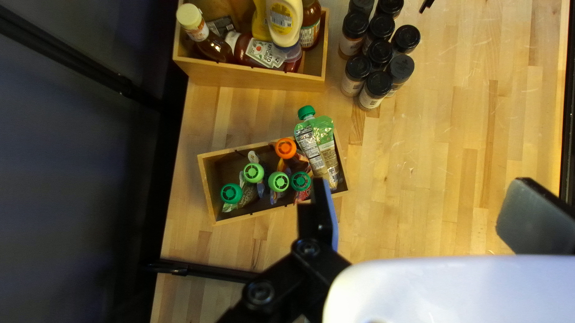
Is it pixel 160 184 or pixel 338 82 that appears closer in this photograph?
pixel 338 82

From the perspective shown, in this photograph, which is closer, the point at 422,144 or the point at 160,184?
the point at 422,144

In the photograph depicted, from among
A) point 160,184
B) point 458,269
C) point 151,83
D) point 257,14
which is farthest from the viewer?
point 160,184

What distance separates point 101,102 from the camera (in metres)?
0.668

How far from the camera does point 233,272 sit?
628 millimetres

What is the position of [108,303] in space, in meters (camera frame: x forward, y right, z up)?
(0.773, -0.433, -0.328)

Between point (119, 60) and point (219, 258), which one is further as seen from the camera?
point (119, 60)

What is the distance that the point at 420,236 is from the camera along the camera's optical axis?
0.614 m

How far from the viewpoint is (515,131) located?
0.623m

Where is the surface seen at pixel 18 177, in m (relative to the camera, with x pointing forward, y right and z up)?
(0.508, -0.431, -0.012)

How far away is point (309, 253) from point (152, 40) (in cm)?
87.1

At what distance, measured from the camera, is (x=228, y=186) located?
1.939 feet

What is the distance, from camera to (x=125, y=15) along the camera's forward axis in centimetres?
70.4

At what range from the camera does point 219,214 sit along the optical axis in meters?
0.604

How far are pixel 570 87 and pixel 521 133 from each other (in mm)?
136

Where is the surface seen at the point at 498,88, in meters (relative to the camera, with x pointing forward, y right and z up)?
(0.634, 0.429, 0.165)

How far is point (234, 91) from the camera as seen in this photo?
0.668 meters

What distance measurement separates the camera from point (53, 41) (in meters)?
0.519

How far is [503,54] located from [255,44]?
19.76 inches

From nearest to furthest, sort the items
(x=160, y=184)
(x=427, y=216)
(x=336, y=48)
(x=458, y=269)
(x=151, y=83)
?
(x=458, y=269)
(x=427, y=216)
(x=336, y=48)
(x=151, y=83)
(x=160, y=184)

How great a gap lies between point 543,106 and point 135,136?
0.905 meters

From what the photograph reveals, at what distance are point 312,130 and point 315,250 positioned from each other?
48.0cm

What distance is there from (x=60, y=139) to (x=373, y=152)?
594mm
